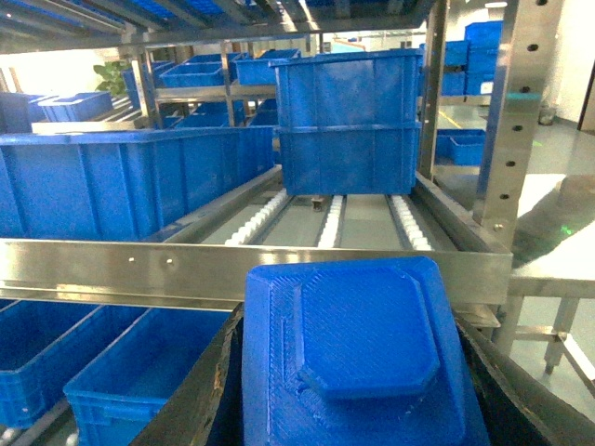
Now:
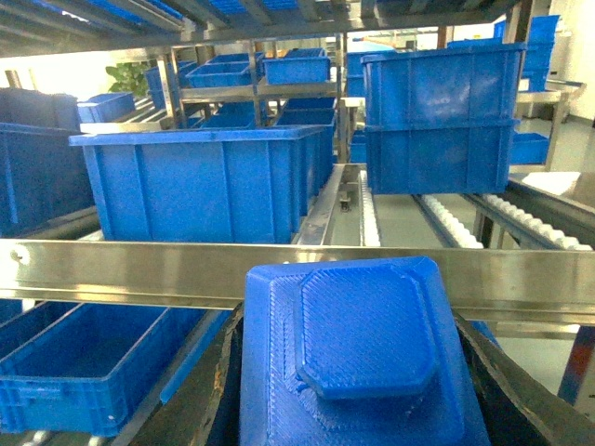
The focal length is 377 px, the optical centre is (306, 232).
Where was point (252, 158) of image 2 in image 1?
[107, 160]
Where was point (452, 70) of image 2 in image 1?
[354, 74]
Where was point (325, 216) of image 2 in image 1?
[202, 214]
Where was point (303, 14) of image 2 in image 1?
[234, 18]
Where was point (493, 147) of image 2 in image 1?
[396, 149]
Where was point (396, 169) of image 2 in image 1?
[307, 170]
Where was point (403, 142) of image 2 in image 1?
[312, 144]
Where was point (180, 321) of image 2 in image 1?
[117, 318]
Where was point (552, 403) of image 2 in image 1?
on the gripper
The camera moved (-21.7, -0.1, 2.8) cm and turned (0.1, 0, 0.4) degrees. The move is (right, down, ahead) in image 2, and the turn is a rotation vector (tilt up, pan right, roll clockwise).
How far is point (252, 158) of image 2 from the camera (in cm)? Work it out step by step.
Same point in image 1: (107, 160)
Lens distortion: small
Corrected for the turn = (107, 160) rotated by (-0.1, 0, -0.4) degrees = (107, 162)
Disparity in x = 107 - 252 = -145 px
Pixels from centre = 107 - 306 = -199 px
Depth = (focal length · move right - pixels from centre · move ahead) / disparity = (377 · (-21.7) - (-199) · 2.8) / (-145) = (-8180.9 - (-557.2)) / (-145) = -7623.7 / (-145) = 52.6 cm
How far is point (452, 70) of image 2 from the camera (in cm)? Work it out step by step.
Same point in image 1: (354, 74)
Lens distortion: small
Corrected for the turn = (354, 74) rotated by (-0.1, 0, -0.4) degrees = (353, 74)
Disparity in x = 353 - 452 = -99 px
Pixels from centre = 353 - 306 = 47 px
Depth = (focal length · move right - pixels from centre · move ahead) / disparity = (377 · (-21.7) - 47 · 2.8) / (-99) = (-8180.9 - 131.6) / (-99) = -8312.5 / (-99) = 84.0 cm
